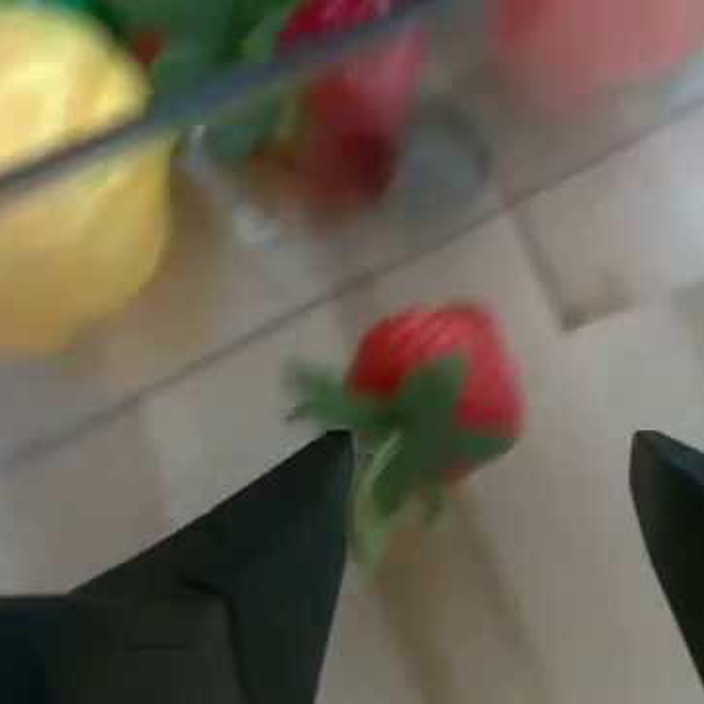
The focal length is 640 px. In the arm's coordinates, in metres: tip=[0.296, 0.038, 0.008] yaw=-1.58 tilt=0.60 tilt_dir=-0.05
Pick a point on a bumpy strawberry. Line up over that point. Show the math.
Bumpy strawberry: pixel (435, 384)
Going straight down, the gripper lands at: (500, 466)
Gap right in the image ≈ -0.013 m
Gap up in the image ≈ 0.012 m
Image right, in the arm's axes = (cos(yaw), sin(yaw)) = (cos(-1.58), sin(-1.58)) = (-0.009, -1.000)
Image up, in the arm's axes = (-sin(yaw), cos(yaw)) = (1.000, -0.009)
Move = gap right * image right + gap up * image up = -0.013 * (-0.009, -1.000) + 0.012 * (1.000, -0.009) = (0.012, 0.013) m
Goal = tip + move = (0.296, 0.038) + (0.012, 0.013) = (0.308, 0.051) m
Length of the move = sqrt(0.012^2 + 0.013^2) = 0.018 m
Lined up before moving (within 0.02 m)? 0.018 < 0.02, so yes
